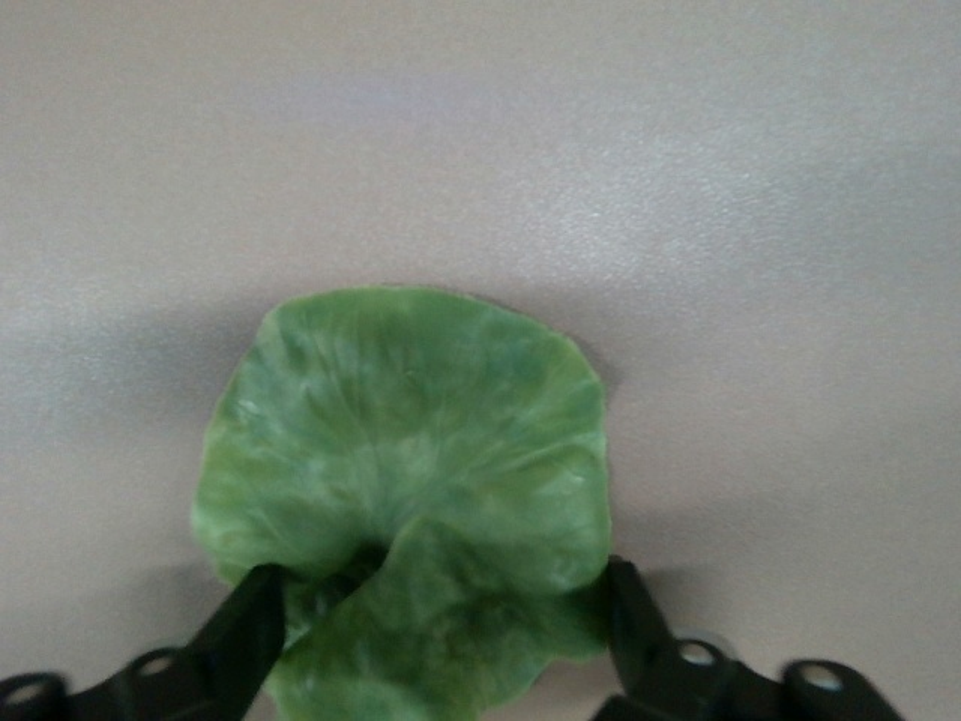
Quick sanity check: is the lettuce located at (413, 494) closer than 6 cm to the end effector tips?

yes

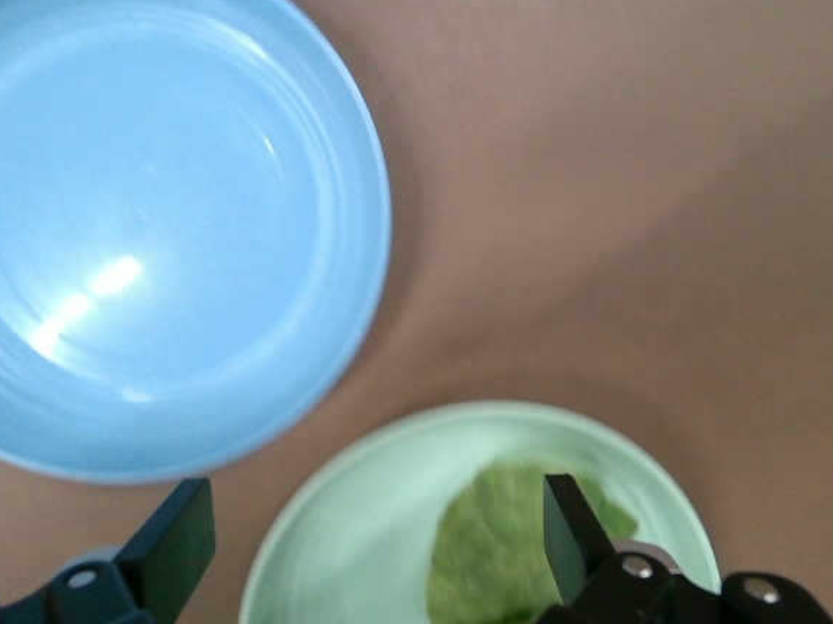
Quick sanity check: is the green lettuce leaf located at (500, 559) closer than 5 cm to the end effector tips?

no

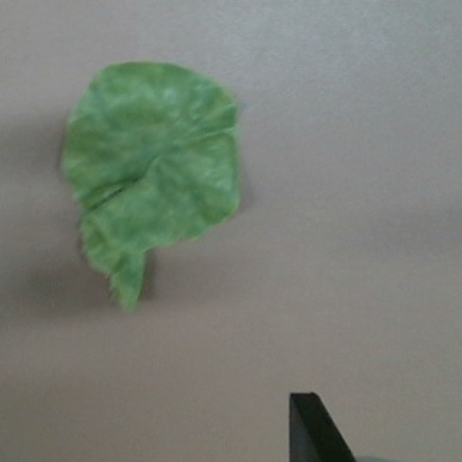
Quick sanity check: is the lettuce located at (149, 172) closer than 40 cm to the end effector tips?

yes

